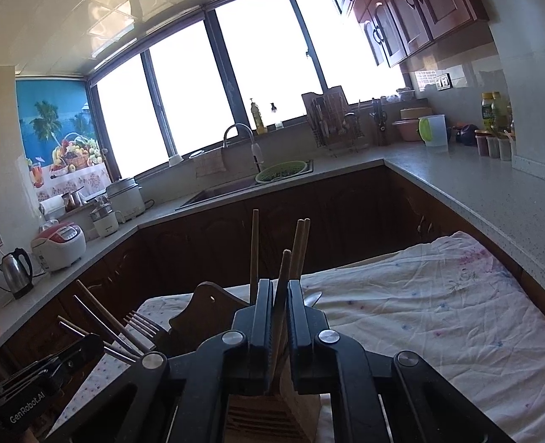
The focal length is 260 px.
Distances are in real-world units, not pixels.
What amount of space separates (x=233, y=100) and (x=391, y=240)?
1.46 m

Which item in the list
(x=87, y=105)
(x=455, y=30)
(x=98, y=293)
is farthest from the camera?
(x=87, y=105)

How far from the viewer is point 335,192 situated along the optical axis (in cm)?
119.6

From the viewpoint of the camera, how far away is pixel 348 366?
0.203 feet

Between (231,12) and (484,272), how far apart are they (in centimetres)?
222.1

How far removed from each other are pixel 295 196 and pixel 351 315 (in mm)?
903

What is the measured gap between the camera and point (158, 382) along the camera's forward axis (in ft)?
0.18

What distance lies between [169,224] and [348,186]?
0.97m

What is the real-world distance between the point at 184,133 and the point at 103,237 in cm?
105.0

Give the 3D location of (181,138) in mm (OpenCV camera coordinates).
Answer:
(-750, -683, 1966)

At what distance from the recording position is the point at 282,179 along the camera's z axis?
50.36 inches

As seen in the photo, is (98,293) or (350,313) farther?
(98,293)

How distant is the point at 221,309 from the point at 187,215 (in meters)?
1.21

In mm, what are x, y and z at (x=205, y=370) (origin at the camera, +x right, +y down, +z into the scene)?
(-19, 41, 61)

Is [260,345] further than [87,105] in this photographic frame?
No

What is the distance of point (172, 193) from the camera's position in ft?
6.31

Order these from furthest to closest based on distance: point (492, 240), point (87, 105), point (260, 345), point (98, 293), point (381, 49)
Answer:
point (87, 105) > point (381, 49) > point (98, 293) > point (492, 240) > point (260, 345)

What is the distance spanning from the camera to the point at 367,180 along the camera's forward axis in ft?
3.77

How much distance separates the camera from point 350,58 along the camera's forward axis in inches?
61.44

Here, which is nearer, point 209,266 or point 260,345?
point 260,345

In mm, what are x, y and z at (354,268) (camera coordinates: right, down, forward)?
(158, 91, 476)

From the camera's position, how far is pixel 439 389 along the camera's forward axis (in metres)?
0.05

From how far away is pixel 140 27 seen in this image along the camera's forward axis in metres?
1.52
